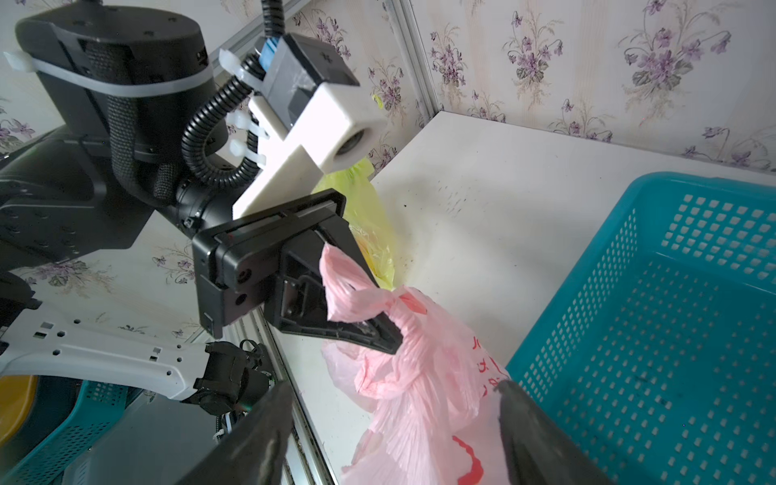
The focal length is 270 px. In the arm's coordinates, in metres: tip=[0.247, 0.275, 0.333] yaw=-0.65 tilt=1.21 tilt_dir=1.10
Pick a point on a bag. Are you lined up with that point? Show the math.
Bag: at (420, 378)
Spot straight below the gripper: (504, 463)
Error right in the picture: about -0.008 m
Error up in the picture: about 0.020 m
Picture right, in the arm's axes = (cos(yaw), sin(yaw)) = (cos(-0.65), sin(-0.65)) = (0.796, -0.605)
Picture up, in the arm's axes = (-sin(yaw), cos(yaw)) = (0.605, 0.796)
Move = error right * picture right + error up * picture up = -0.008 * (0.796, -0.605) + 0.020 * (0.605, 0.796) = (0.006, 0.021) m
Goal = tip + move = (0.247, 0.275) + (0.006, 0.021) = (0.253, 0.296) m
Distance to move = sqrt(0.006^2 + 0.021^2) = 0.022 m
Lined up (within 0.02 m)? 0.022 >= 0.02, so no
